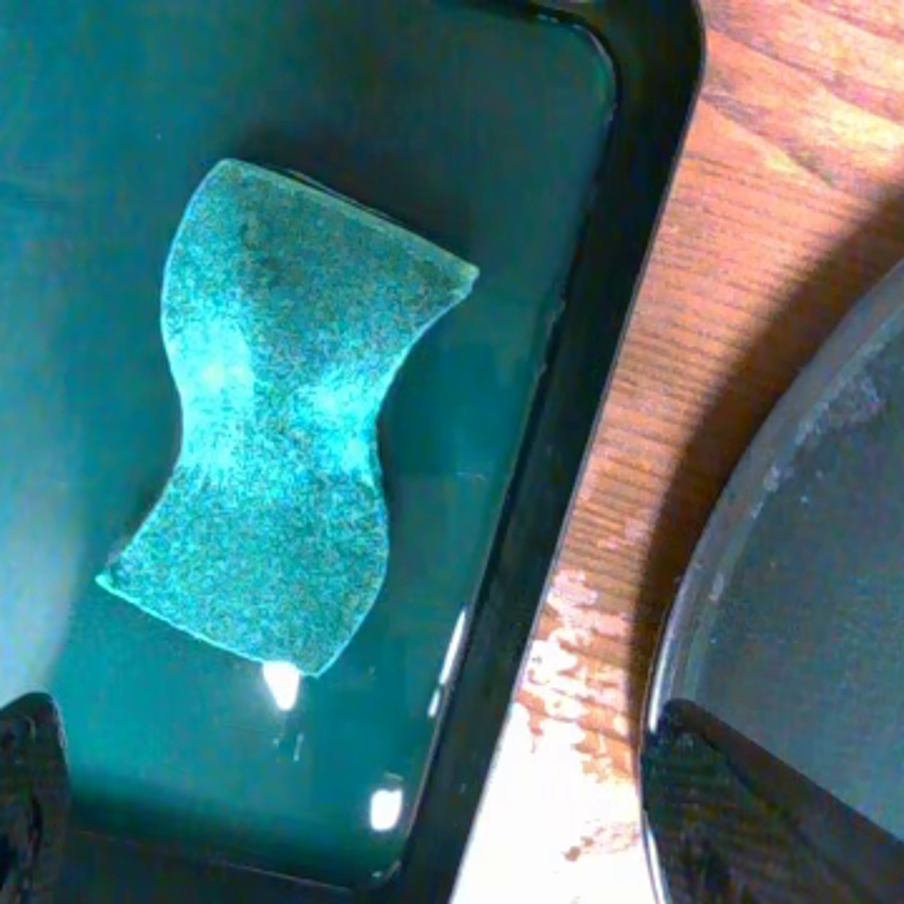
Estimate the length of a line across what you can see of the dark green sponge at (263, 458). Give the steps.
Physical span ≈ 12.7 cm
Edge pixels: (208, 640), (343, 198)
Span in pixels = √((343 - 208)² + (640 - 198)²) = 462 px
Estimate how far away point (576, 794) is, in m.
0.253
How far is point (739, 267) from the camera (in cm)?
21.7
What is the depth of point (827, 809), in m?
0.068
